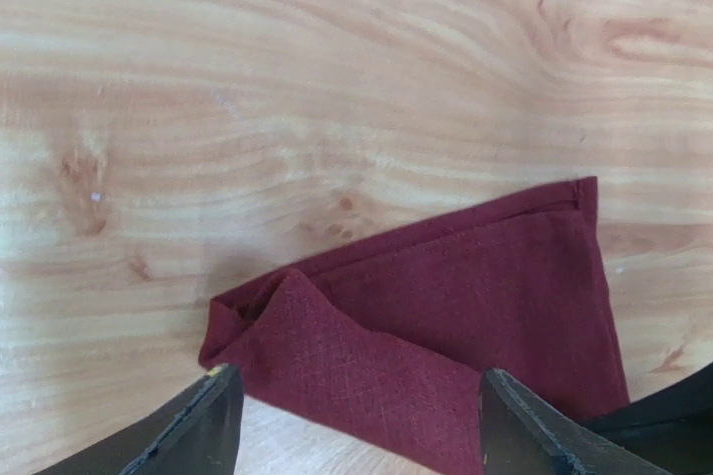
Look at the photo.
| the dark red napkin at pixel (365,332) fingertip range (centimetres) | 8.8 |
